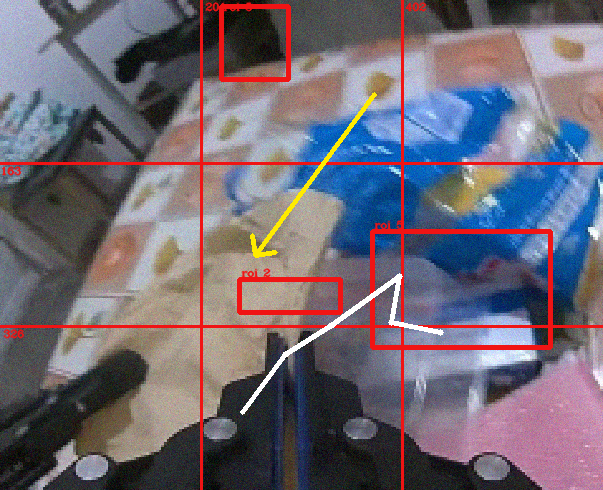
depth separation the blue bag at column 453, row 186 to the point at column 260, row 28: 100.0 cm
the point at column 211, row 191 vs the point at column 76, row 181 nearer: the point at column 211, row 191
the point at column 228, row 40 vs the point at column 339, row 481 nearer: the point at column 339, row 481
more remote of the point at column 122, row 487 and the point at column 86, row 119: the point at column 86, row 119
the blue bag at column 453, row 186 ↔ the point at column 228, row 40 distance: 110.5 cm
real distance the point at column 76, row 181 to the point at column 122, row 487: 137.8 cm
